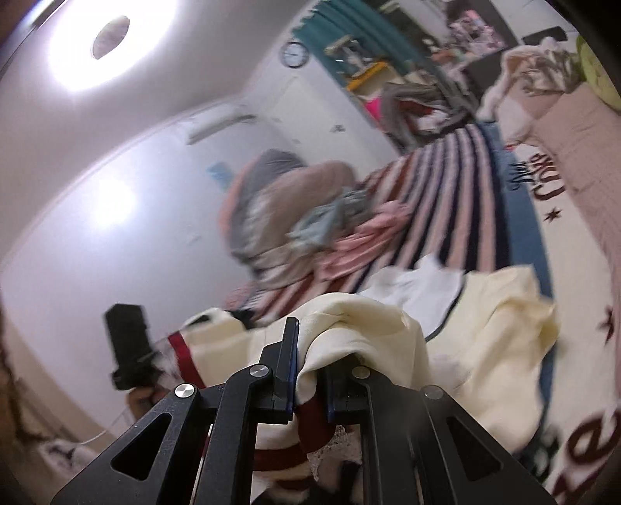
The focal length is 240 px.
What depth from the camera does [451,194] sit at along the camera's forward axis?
55.8 cm

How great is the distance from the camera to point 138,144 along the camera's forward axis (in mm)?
2092

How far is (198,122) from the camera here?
7.979 feet

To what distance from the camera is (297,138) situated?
132.34 inches

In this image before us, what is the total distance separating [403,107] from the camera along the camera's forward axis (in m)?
1.48

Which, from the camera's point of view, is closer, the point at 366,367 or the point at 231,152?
the point at 366,367

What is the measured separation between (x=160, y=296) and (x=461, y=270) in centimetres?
238.7

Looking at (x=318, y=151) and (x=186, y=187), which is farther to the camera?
(x=318, y=151)

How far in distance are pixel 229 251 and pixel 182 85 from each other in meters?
2.59

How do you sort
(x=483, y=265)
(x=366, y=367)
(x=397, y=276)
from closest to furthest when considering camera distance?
(x=366, y=367) < (x=483, y=265) < (x=397, y=276)

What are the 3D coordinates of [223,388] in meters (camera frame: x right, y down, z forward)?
(-0.028, 0.043, 0.072)

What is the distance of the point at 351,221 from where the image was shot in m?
0.64

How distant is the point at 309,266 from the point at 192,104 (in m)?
3.22

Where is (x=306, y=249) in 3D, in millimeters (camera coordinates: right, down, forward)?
(5, -45, 722)

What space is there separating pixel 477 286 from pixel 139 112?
126.58 inches

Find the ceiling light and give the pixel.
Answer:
(110, 37)

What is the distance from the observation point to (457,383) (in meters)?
0.18

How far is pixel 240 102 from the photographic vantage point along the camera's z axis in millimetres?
3085
